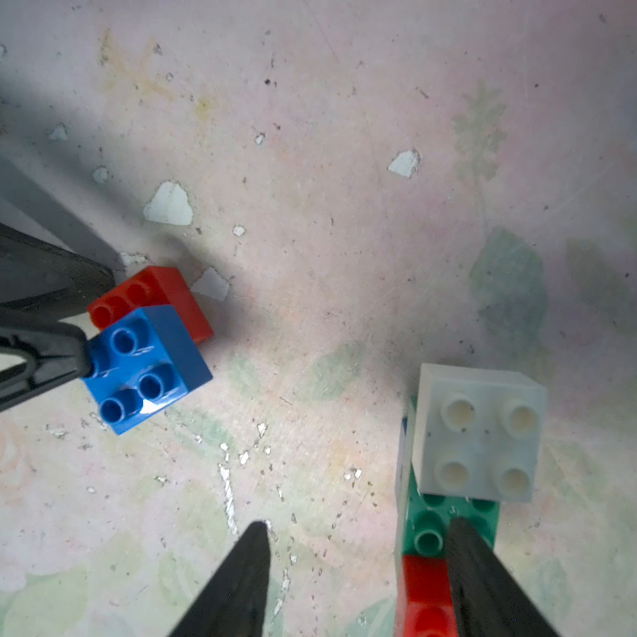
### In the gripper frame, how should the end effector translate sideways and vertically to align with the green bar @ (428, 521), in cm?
right by 2.6 centimetres; down by 2.1 centimetres

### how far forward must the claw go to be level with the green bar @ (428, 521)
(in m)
0.019 metres

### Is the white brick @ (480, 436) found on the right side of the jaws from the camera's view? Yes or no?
yes

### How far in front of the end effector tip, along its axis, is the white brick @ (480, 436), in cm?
1.2 centimetres

